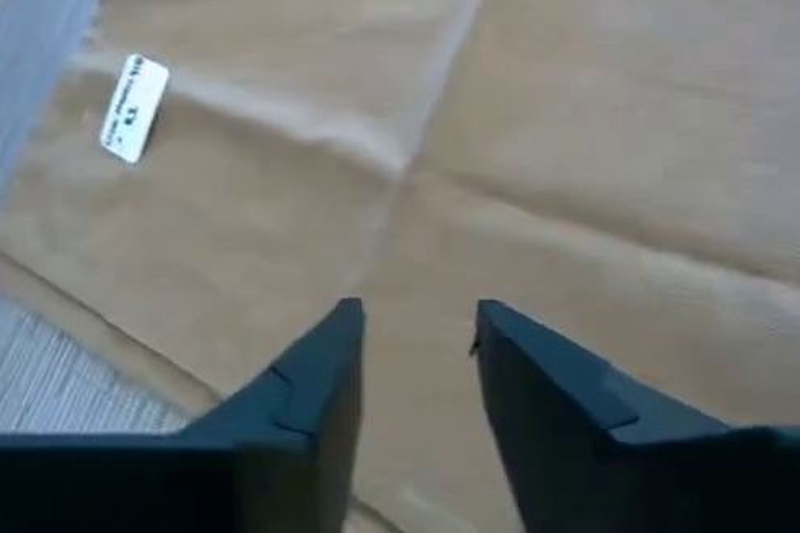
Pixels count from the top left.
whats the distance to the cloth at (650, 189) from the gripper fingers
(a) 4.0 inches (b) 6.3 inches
a
